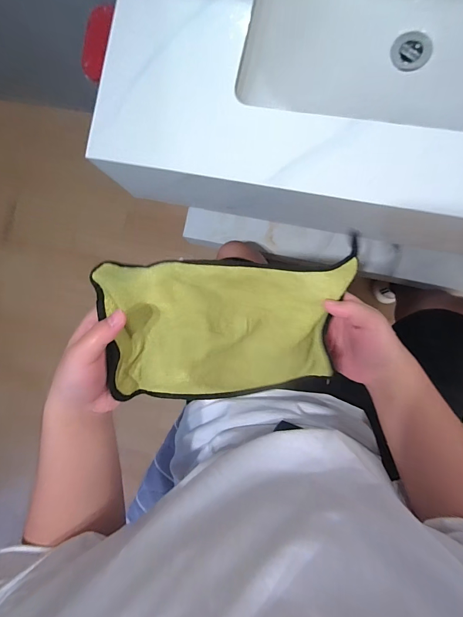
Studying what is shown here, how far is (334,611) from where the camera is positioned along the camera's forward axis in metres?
0.215

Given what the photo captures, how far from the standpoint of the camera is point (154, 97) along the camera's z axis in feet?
1.410

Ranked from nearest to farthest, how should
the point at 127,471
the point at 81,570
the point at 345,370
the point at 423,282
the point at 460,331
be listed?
the point at 81,570 → the point at 345,370 → the point at 460,331 → the point at 423,282 → the point at 127,471

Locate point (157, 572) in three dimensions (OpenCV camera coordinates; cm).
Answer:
(-5.7, 20.3, 24.7)

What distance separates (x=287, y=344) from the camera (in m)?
0.389

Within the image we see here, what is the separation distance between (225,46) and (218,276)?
289 mm

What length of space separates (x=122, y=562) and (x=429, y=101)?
2.330 ft

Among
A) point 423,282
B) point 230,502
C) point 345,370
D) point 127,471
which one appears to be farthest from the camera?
point 127,471

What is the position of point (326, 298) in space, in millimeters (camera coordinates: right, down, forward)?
(109, -11, 378)

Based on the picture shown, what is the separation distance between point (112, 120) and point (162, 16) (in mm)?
146

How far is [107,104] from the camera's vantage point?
435 mm

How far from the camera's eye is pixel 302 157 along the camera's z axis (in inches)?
15.87

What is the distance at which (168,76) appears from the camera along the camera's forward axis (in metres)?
0.429

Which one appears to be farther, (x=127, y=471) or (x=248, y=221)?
(x=127, y=471)

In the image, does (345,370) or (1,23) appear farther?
(1,23)

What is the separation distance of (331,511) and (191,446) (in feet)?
0.956

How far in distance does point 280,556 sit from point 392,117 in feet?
2.007

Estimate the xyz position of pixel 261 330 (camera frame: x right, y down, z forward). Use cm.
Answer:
(3.6, 2.7, 38.9)

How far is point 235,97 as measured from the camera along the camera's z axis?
1.358ft

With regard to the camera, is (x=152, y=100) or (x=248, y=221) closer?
(x=152, y=100)

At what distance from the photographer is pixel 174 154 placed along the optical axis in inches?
16.42

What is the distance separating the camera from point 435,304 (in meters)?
0.718

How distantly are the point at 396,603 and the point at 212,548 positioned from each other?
13.7 cm
